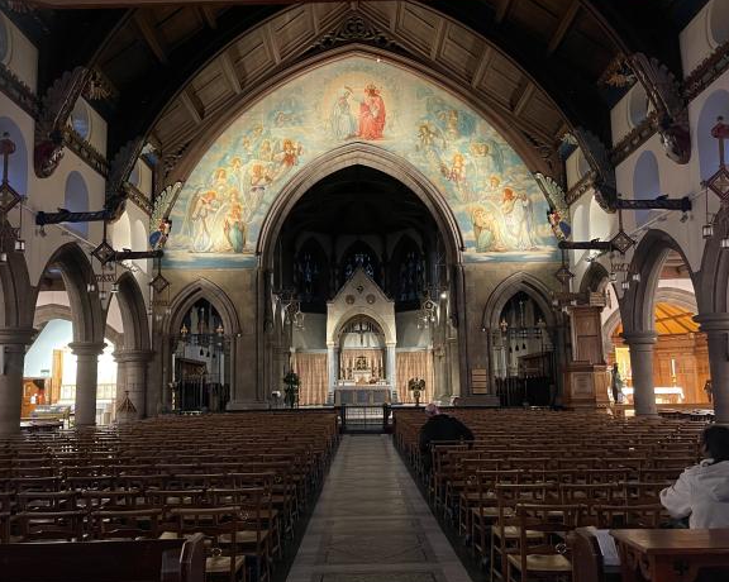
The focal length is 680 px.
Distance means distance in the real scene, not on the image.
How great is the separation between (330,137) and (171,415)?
1225 centimetres

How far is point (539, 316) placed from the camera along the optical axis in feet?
101

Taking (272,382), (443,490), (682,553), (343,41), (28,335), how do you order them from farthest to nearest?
(272,382), (343,41), (28,335), (443,490), (682,553)

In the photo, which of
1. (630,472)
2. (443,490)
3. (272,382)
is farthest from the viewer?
(272,382)

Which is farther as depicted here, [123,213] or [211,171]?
[211,171]

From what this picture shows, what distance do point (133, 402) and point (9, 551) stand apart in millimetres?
22608

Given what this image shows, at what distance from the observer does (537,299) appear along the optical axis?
26.7 m

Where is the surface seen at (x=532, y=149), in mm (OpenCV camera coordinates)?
(6263, -5268, 25316)

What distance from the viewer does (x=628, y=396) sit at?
27.4 meters

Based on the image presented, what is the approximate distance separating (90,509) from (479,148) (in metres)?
23.5

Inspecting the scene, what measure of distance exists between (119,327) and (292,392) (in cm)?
767

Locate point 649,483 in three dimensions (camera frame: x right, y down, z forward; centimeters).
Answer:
(226, 153, 534)

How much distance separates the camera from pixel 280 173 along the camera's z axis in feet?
88.8

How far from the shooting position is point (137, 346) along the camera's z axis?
24.8m

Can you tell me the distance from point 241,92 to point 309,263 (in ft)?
72.2

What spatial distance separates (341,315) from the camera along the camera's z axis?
3919 cm

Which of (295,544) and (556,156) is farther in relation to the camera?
(556,156)

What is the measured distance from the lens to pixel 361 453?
17638mm

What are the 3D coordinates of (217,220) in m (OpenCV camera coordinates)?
(-5.82, -2.77, 26.89)

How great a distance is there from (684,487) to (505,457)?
4126 mm

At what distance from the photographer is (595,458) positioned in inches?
283

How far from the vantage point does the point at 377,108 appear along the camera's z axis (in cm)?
2659
